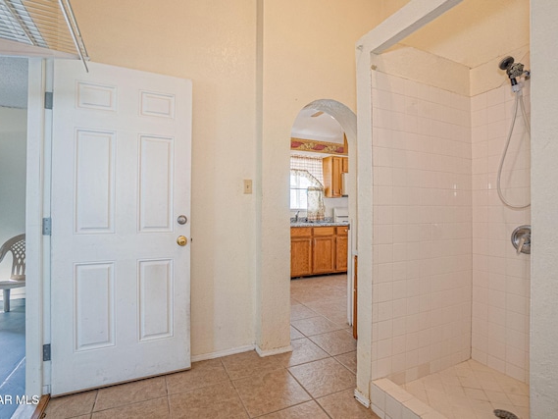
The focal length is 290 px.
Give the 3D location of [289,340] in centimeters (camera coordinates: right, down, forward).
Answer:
(9, 104, 229)

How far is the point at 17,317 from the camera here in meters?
3.02

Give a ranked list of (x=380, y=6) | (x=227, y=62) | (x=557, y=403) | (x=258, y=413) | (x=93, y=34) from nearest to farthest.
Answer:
(x=557, y=403), (x=258, y=413), (x=93, y=34), (x=227, y=62), (x=380, y=6)

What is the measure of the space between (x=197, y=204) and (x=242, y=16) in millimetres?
1509

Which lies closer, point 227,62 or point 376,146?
point 376,146

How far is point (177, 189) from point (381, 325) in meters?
1.55

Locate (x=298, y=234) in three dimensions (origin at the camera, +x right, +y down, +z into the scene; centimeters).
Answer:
(32, 40, 465)

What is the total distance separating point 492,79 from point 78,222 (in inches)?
110

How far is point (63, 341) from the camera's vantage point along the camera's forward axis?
171 cm

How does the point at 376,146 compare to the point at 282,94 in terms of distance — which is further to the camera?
the point at 282,94

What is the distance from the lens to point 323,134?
5.57 m

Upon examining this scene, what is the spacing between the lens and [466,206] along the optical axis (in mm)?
1969

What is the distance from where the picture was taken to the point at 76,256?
1739mm

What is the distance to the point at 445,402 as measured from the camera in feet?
5.02

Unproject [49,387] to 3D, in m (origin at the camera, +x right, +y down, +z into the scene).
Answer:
(-1.34, 1.04, 1.70)

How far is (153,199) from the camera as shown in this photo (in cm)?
191

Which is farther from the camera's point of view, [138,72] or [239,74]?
[239,74]

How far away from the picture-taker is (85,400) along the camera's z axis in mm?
1663

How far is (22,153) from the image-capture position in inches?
147

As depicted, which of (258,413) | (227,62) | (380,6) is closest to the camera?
(258,413)

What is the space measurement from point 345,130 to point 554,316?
2.15m

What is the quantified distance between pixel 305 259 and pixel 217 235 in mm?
2744

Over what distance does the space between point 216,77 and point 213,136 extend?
0.45 metres
